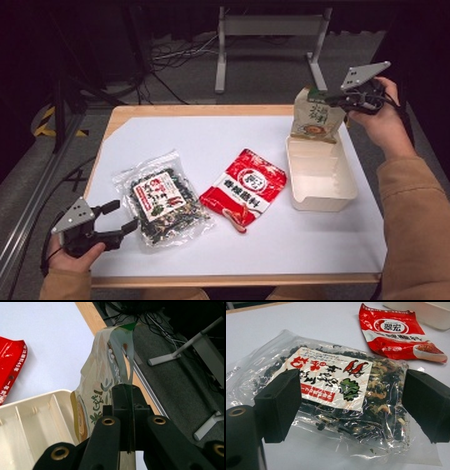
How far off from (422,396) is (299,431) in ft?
0.428

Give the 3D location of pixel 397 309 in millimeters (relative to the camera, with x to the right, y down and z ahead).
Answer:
(178, -226, 444)

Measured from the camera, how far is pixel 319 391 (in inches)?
7.34

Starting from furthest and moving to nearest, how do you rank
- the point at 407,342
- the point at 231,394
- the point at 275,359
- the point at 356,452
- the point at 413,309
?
1. the point at 413,309
2. the point at 407,342
3. the point at 275,359
4. the point at 231,394
5. the point at 356,452

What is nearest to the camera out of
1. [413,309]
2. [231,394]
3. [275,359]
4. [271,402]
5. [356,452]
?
[271,402]

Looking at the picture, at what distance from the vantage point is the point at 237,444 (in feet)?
0.178

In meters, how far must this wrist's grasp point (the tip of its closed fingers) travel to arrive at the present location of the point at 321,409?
0.078

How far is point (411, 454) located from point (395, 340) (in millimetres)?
220

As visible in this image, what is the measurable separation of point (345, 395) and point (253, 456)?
13.8cm

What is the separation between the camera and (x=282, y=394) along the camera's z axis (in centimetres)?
8.0

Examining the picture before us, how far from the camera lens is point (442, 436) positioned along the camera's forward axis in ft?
0.257

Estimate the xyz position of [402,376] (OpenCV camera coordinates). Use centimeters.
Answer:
(9.8, -1.4, 22.6)

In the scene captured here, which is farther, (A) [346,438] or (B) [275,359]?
(B) [275,359]

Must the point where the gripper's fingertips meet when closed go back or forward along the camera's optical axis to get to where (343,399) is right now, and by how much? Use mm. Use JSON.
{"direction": "forward", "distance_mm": 72}

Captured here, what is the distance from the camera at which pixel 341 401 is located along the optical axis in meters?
0.177

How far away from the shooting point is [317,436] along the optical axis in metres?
0.167

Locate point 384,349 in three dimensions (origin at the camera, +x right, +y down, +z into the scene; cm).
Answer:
(8.3, -6.6, 26.8)

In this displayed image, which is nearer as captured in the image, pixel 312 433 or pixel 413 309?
pixel 312 433

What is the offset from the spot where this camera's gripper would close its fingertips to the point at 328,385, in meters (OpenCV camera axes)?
(-0.020, 0.004, 0.085)

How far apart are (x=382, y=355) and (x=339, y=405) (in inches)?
5.73

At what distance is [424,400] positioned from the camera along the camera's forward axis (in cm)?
8.6

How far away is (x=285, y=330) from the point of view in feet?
1.057

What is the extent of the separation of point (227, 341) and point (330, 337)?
18.9 centimetres

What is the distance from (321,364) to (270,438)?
0.158 m

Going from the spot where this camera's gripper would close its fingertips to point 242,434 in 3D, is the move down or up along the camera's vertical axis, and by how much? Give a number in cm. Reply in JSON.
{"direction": "down", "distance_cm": 2.3}

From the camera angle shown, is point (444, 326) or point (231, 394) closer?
point (231, 394)

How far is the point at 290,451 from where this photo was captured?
154mm
